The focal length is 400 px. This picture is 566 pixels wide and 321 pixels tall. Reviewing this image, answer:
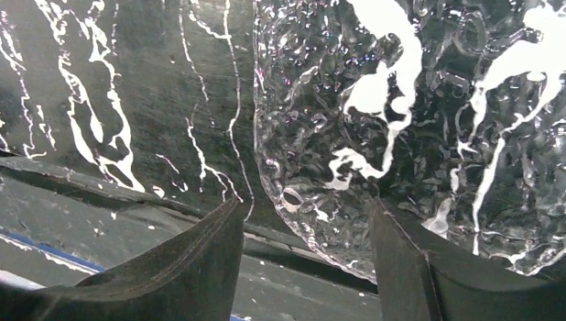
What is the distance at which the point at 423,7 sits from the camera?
108 millimetres

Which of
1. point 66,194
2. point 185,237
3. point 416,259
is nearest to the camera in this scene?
point 416,259

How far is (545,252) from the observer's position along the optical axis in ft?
0.441

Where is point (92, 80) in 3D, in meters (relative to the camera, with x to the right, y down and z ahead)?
(-0.084, -0.036, 0.182)

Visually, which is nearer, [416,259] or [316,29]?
[416,259]

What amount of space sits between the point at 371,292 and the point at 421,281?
0.113 metres

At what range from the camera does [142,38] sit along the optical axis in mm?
157

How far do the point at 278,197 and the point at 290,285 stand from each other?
0.218ft

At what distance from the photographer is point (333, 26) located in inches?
4.81

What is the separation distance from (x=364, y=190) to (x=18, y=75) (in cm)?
17.7

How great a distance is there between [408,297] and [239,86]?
9.5 centimetres

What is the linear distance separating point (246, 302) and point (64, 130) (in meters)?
0.138

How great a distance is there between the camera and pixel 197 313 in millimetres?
93

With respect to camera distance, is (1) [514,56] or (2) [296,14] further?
(2) [296,14]

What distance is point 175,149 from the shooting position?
18.5cm

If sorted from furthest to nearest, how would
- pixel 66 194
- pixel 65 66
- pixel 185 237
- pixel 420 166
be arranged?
pixel 66 194 → pixel 65 66 → pixel 420 166 → pixel 185 237

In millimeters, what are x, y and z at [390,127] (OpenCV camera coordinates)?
(37, -11, 133)

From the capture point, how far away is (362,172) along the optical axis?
14.9cm

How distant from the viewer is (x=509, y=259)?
142 millimetres

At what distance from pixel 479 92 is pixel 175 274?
0.097 meters

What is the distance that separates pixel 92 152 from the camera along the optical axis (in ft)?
0.701

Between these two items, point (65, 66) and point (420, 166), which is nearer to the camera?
point (420, 166)

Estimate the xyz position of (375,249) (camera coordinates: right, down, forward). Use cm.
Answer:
(3.4, 3.2, 14.2)
